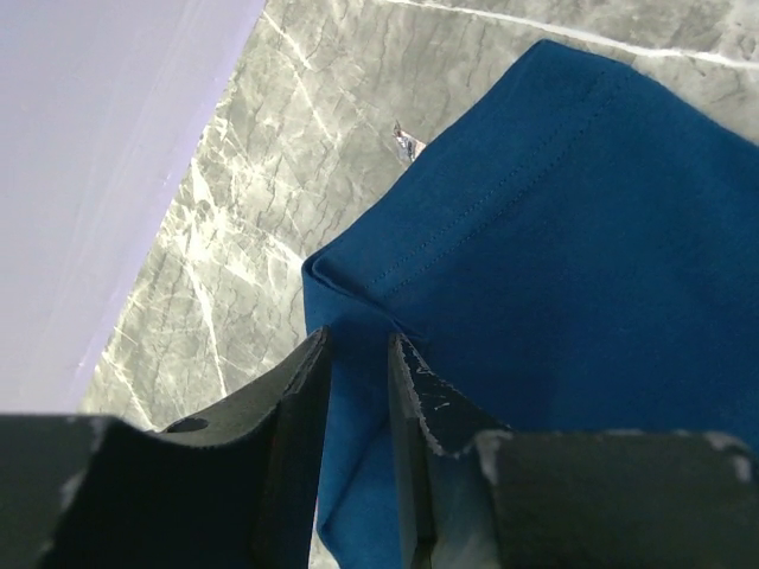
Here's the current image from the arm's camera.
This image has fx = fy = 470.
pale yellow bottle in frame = No.
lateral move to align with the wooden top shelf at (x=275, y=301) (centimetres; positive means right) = Can't see any wooden top shelf.
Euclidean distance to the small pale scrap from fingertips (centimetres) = 6.9
